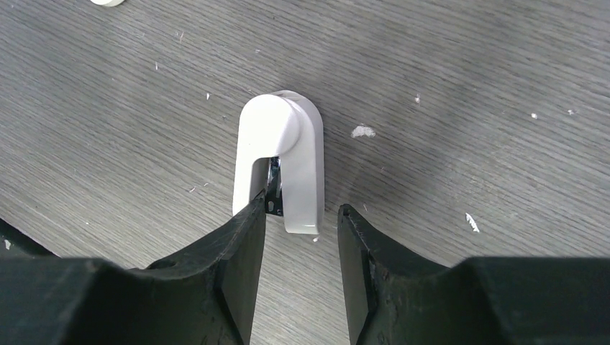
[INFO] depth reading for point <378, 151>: 14.4 centimeters
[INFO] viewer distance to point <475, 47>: 12.2 centimeters
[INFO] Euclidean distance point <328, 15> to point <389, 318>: 12.3 centimeters
